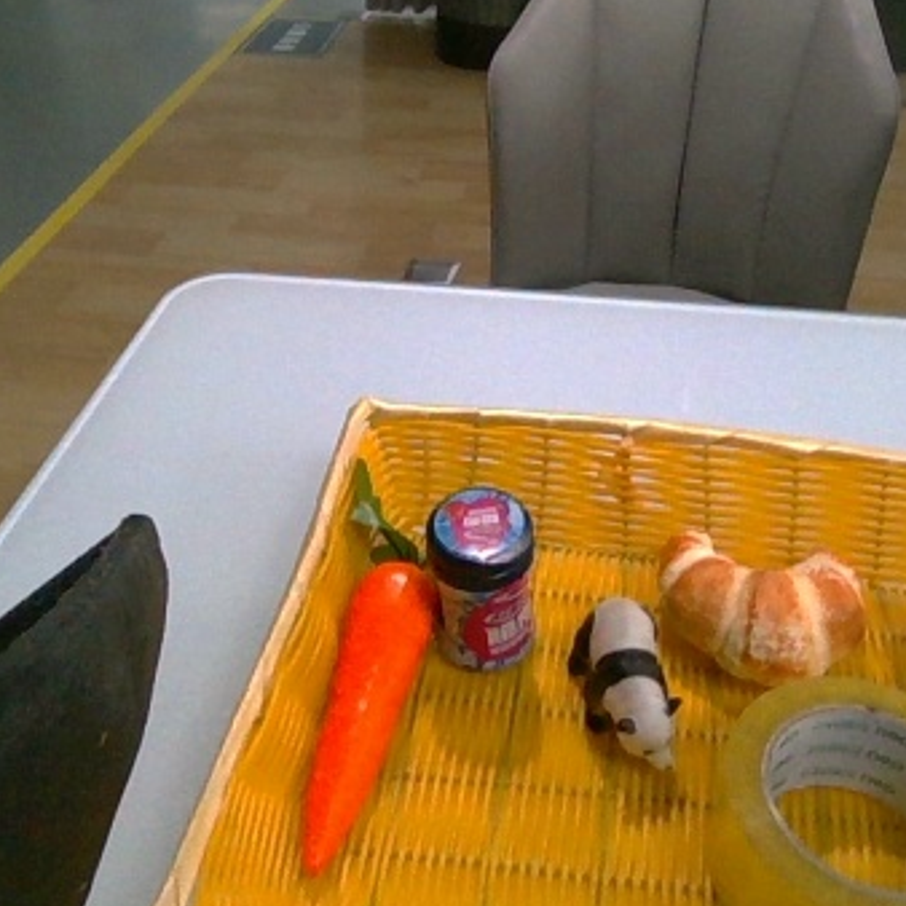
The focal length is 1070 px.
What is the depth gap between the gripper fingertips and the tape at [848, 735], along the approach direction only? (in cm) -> roughly 21.5cm
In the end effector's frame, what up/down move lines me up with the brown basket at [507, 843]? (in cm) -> down by 32.1cm
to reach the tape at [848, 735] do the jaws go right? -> yes
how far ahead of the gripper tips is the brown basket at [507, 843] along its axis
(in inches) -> roughly 7.6in
